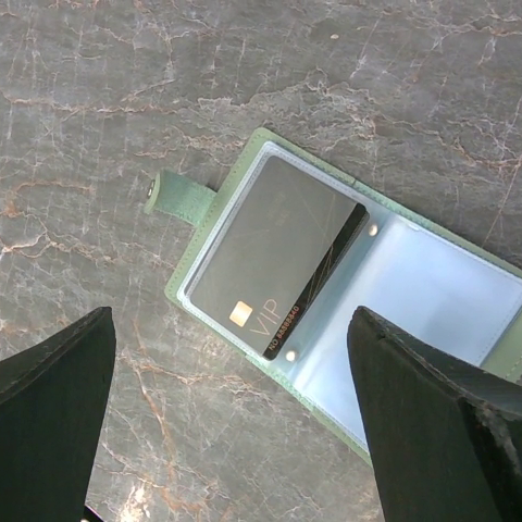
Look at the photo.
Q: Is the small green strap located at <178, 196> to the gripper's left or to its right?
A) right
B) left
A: B)
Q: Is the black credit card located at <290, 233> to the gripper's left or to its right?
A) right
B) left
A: A)
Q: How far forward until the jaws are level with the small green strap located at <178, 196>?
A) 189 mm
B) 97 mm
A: B)
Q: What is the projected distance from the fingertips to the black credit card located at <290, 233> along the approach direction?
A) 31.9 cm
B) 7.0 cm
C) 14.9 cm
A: B)
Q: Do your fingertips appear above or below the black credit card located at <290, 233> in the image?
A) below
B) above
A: A)
